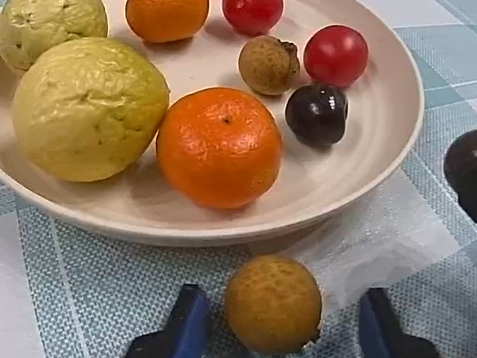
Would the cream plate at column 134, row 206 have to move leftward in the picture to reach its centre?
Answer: No
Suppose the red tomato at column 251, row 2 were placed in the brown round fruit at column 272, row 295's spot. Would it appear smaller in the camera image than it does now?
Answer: No
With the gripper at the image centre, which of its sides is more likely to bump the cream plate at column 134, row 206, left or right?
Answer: Left
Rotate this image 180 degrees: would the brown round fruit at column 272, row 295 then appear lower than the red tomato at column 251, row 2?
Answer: No
